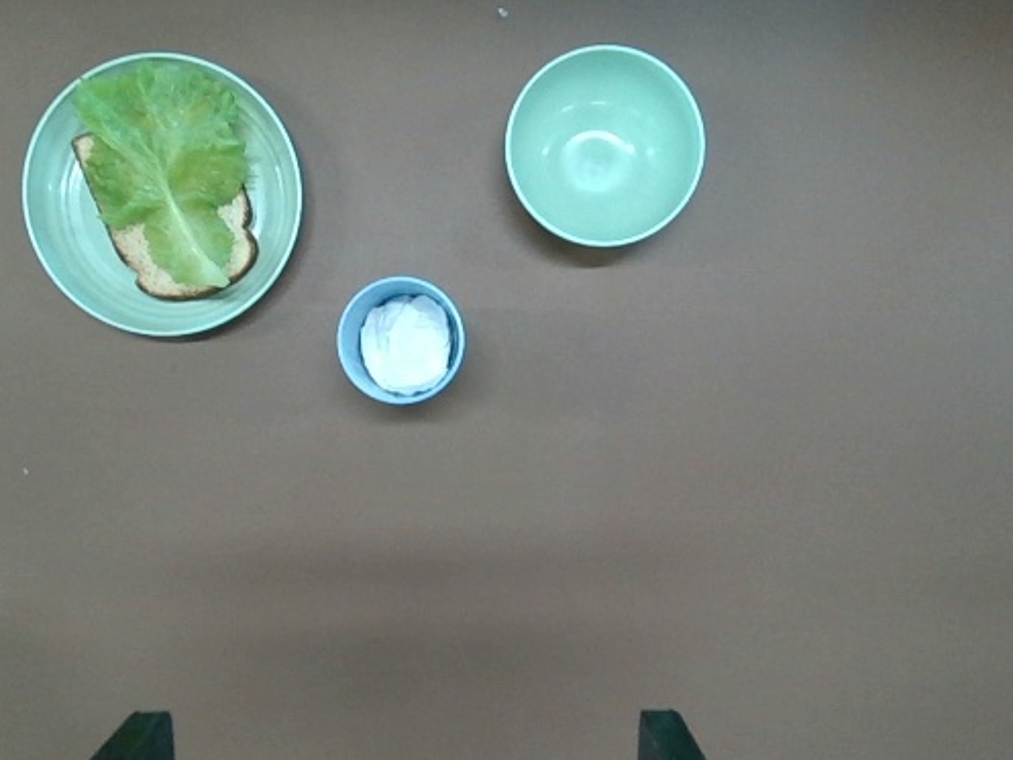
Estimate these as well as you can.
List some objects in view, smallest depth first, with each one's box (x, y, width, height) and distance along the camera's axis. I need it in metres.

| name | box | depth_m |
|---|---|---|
| small blue bowl | [336, 275, 129, 130] | 0.529 |
| green lettuce leaf | [73, 61, 176, 226] | 0.545 |
| bread slice | [73, 134, 186, 166] | 0.564 |
| green bowl | [22, 53, 282, 283] | 0.570 |
| green bowl | [505, 45, 200, 202] | 0.571 |

